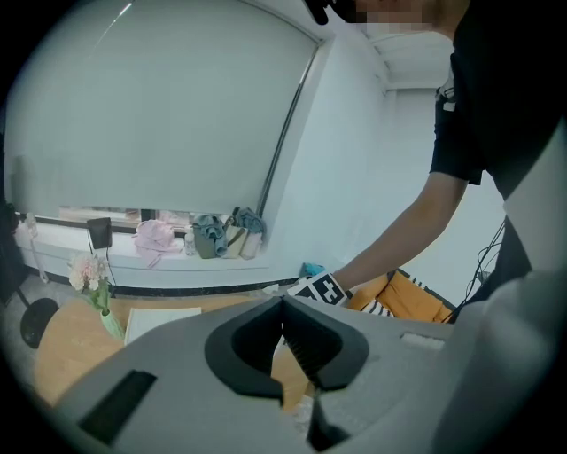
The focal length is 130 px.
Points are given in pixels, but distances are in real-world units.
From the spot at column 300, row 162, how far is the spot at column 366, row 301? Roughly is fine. ~45 in
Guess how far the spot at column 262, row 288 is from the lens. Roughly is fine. ~50 in
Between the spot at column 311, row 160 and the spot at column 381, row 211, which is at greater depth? The spot at column 381, row 211
